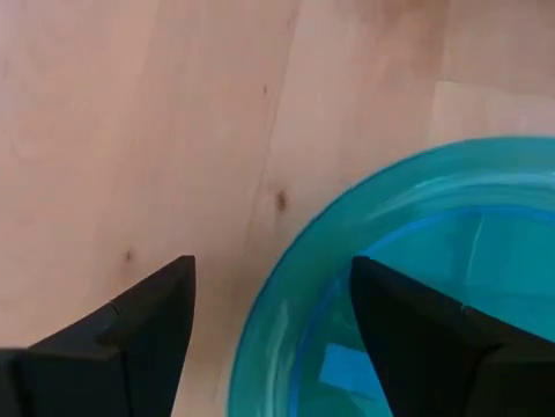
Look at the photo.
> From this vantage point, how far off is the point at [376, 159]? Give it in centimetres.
I'd say 11.5 cm.
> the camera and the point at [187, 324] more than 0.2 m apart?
No
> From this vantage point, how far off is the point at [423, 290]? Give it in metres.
I'd say 0.084 m.
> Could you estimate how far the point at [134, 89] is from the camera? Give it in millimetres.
Roughly 115 mm.
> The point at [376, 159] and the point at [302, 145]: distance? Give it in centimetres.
Estimated: 2.2 cm.
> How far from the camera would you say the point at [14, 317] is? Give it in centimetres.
10.7 cm, roughly.
